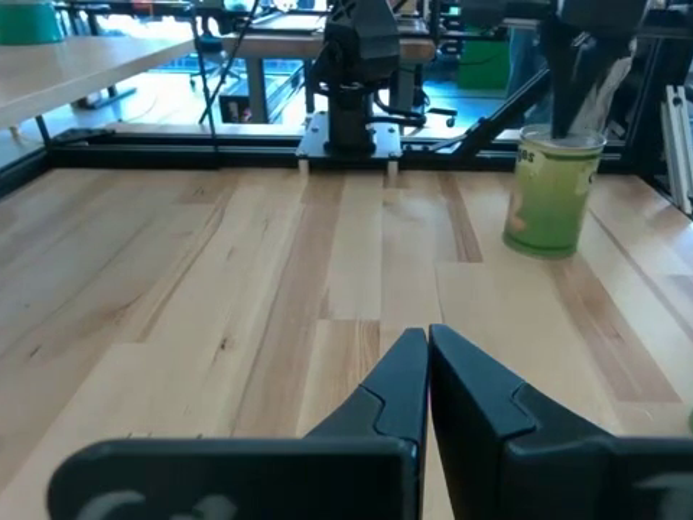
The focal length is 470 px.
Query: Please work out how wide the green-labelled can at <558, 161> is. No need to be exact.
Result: 6 centimetres
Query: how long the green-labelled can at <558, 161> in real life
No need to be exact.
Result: 10 centimetres
